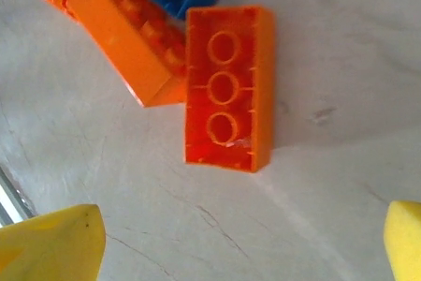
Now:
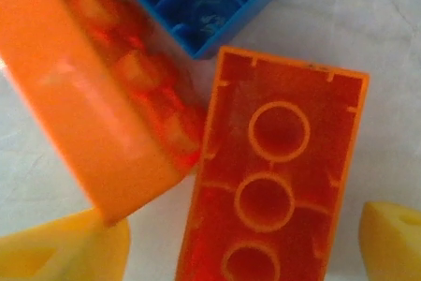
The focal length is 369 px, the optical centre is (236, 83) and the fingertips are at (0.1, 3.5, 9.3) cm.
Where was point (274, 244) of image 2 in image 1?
[230, 111]
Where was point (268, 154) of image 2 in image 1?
[220, 60]
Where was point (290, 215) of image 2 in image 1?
[236, 93]
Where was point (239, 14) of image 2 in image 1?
out of view
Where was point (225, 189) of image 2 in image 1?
[205, 87]
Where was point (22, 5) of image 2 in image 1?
[98, 10]
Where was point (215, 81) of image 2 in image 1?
[188, 27]
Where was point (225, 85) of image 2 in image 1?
[193, 28]
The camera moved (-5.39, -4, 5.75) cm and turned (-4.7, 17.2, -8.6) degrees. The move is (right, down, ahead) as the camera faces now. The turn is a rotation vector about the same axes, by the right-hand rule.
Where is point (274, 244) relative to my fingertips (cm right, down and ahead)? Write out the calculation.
Same point in image 1: (230, 111)
Lens distortion: small
With the camera's turn undone = (230, 111) rotated by (4.7, -17.2, 8.6) degrees = (114, 71)
Disparity in y = 71 − 244 = -173 px
Pixels from centre = 71 − 83 = -12 px
Depth = (focal length × move down − pixels from centre × move ahead) ÷ disparity = (369 × (-4) − (-12) × 5.75) ÷ (-173) = (-1476 − (-69)) ÷ (-173) = -1407 ÷ (-173) = 8.1 cm
Right of the camera = (x − centre x) × depth ÷ focal length = (274 − 236) × 8.1 ÷ 369 = 0.8 cm
Down from the camera = (y − centre y) × depth ÷ focal length = (244 − 83) × 8.1 ÷ 369 = 3.5 cm
From the fingertips = (right, down, depth) − fingertips = (0.8, 3.5, 8.1) − (0.1, 3.5, 9.3) = (0.7, 0.0, -1.2) cm
Would closing now pinch that exact spot? yes
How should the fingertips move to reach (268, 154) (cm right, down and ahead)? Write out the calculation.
Same point in image 1: (220, 60)
Lens distortion: small
With the camera's turn undone = (220, 60) rotated by (4.7, -17.2, 8.6) degrees = (110, 16)
Disparity in x = 110 − 268 = -158 px
Pixels from centre = 110 − 236 = -126 px
Depth = (focal length × move right − pixels from centre × move ahead) ÷ disparity = (369 × (-5.39) − (-126) × 5.75) ÷ (-158) = (-1988.91 − (-724.5)) ÷ (-158) = -1264.41 ÷ (-158) = 8.0 cm
Right of the camera = (x − centre x) × depth ÷ focal length = (268 − 236) × 8.0 ÷ 369 = 0.7 cm
Down from the camera = (y − centre y) × depth ÷ focal length = (154 − 83) × 8.0 ÷ 369 = 1.5 cm
From the fingertips = (right, down, depth) − fingertips = (0.7, 1.5, 8.0) − (0.1, 3.5, 9.3) = (0.6, -2.0, -1.3) cm
Would closing now pinch that exact spot? no
